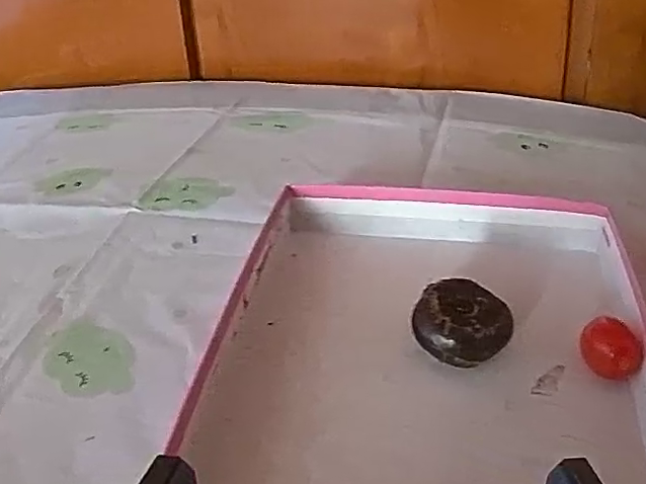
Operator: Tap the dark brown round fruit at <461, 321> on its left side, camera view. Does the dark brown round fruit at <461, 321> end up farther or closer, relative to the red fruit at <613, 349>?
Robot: closer
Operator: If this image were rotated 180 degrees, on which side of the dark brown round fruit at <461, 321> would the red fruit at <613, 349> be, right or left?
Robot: left
